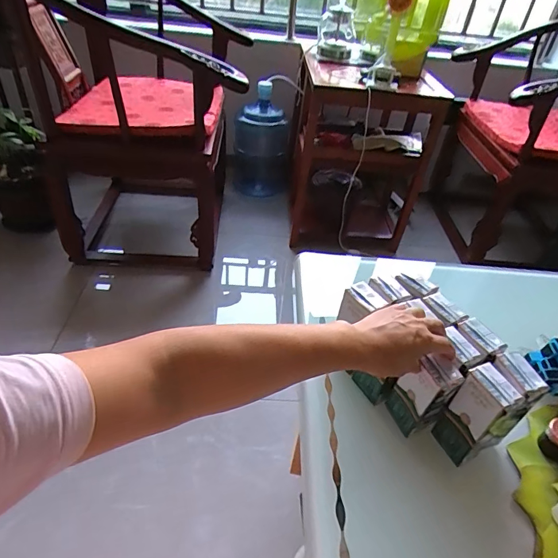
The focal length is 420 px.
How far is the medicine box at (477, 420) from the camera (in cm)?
51.9
